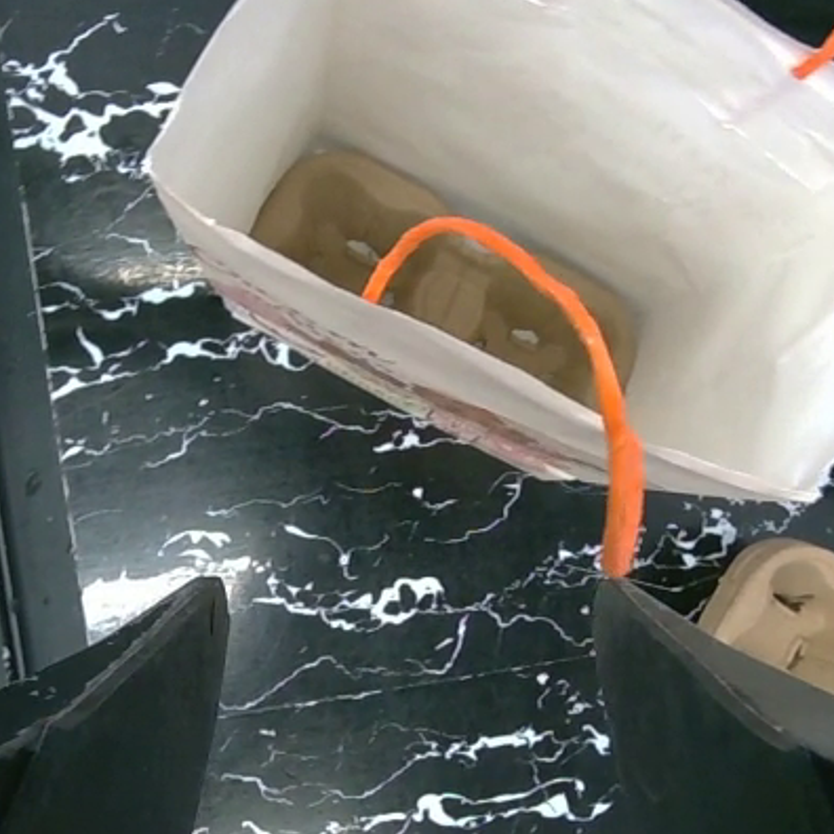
**Question:** Which direction, left or right, aligns the end effector with the brown pulp cup carrier at (792, 603)?
**Answer:** Right.

**Question:** Looking at this frame, how far are the fingertips from the bag at (786, 171) in mm?
**Answer:** 213 mm.

